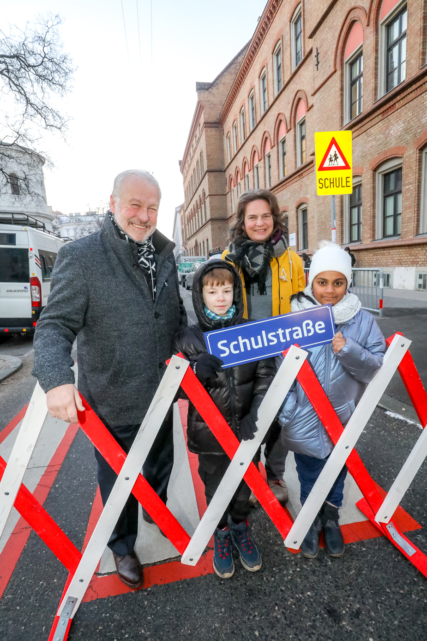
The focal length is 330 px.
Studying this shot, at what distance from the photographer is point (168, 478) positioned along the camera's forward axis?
2113 millimetres

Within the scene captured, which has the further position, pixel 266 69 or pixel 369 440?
pixel 266 69

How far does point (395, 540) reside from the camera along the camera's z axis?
1906mm

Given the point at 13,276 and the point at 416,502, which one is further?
the point at 13,276

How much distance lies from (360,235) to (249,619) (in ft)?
44.6

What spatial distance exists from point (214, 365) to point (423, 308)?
8.41 m

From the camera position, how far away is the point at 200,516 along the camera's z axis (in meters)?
2.28

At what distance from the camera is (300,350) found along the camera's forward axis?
1573 mm

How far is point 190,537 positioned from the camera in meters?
2.12

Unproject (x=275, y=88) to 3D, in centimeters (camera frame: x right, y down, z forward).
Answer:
(352, -1316, 1861)

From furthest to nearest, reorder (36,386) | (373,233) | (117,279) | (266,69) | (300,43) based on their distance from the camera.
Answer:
(266,69)
(300,43)
(373,233)
(117,279)
(36,386)

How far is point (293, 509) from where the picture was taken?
7.49 ft

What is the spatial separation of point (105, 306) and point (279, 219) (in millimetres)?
1363

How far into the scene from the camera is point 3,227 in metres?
7.04

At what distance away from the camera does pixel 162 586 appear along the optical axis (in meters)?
1.79

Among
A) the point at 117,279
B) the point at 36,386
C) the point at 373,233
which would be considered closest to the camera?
the point at 36,386

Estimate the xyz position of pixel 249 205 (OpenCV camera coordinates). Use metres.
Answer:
(0.25, -0.78, 2.24)

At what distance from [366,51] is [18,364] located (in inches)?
550

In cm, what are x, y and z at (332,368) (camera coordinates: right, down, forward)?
(67, 27, 184)

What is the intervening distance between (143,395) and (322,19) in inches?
677

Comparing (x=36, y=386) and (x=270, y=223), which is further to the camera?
(x=270, y=223)

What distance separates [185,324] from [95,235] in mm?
723

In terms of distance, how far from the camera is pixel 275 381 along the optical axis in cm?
159
